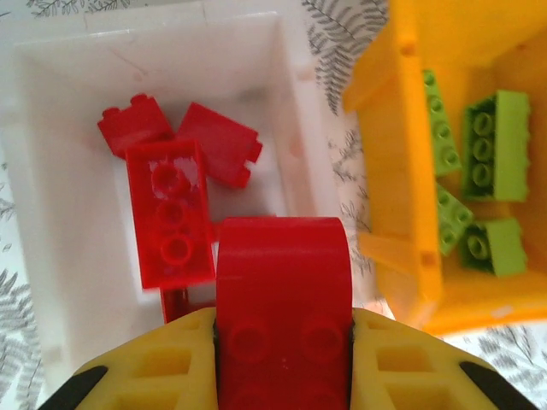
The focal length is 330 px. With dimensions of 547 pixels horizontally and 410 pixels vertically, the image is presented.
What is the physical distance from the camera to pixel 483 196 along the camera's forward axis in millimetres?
199

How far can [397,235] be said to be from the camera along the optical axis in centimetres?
16.7

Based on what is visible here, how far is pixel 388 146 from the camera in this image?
0.17 meters

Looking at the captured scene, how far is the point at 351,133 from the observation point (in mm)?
215

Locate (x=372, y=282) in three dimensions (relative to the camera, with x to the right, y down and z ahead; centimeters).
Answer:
(6.2, 4.9, 21.4)

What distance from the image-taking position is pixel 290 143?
0.507ft

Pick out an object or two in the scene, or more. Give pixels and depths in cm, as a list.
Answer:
- white bin (51, 213): 12.5 cm
- red brick (282, 273): 7.8 cm
- orange-yellow bin (385, 171): 17.9 cm

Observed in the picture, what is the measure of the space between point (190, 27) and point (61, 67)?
57 millimetres

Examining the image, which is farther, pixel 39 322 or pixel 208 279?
pixel 208 279

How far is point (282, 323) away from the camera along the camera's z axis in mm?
77

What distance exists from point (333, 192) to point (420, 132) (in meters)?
0.04

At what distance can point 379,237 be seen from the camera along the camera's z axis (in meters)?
0.18

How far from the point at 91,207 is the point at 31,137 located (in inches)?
1.66

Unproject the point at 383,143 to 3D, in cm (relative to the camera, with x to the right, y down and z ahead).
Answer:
(5.7, -3.3, 17.6)

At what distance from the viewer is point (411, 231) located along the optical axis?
0.465ft

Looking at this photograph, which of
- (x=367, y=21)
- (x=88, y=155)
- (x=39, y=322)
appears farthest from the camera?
(x=367, y=21)

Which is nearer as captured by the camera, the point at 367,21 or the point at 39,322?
the point at 39,322

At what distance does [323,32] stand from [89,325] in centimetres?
21.1
